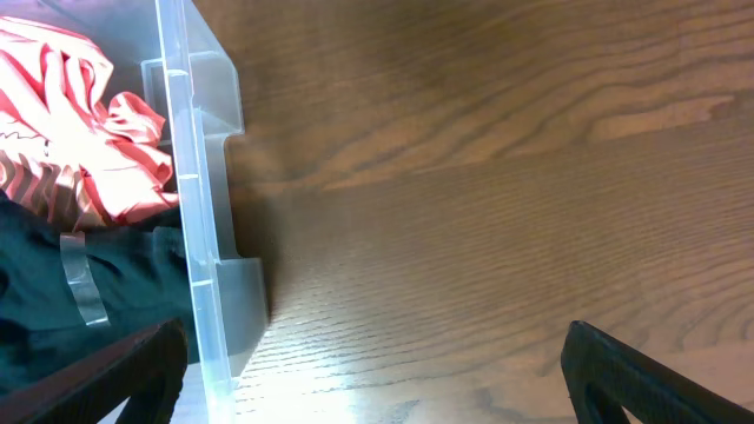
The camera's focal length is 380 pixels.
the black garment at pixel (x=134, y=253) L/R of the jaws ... Left.
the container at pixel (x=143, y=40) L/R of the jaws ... Left.
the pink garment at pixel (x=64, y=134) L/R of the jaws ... Left.
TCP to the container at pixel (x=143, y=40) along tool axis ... 0.265 metres.
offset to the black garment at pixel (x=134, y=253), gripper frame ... Left: 0.148 metres / down: 0.050 metres / forward: 0.129 metres.
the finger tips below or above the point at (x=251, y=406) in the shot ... Above.
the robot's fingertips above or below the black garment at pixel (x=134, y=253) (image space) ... Below.
